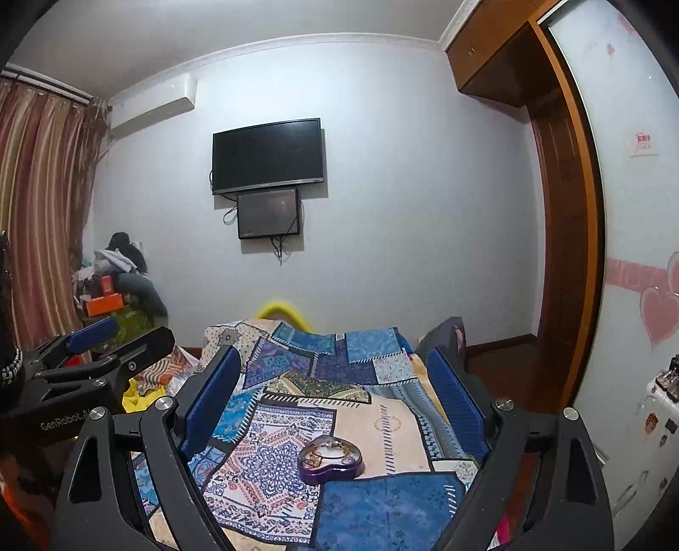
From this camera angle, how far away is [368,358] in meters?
0.89

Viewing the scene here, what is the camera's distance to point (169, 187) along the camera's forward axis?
156.8 cm

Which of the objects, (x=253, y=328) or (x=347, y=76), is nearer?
(x=253, y=328)

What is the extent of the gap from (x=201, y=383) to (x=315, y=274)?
1581mm

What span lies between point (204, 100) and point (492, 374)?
2.88m

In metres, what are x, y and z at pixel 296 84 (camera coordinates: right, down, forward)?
(-0.243, -1.368, 1.451)

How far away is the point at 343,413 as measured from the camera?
499mm

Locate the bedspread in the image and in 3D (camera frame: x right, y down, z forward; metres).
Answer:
(382, 500), at (0.071, 0.300, 0.258)

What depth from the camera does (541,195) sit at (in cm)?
150.3

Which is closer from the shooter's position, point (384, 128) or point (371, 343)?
point (371, 343)

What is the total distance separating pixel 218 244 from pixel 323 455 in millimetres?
1574

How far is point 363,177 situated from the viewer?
156.8 centimetres

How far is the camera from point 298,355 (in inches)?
36.30

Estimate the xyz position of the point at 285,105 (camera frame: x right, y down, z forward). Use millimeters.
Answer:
(-306, -1189, 1480)

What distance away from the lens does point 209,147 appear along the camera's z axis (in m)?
1.52

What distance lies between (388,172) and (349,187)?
0.915 feet

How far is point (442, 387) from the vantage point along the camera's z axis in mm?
110
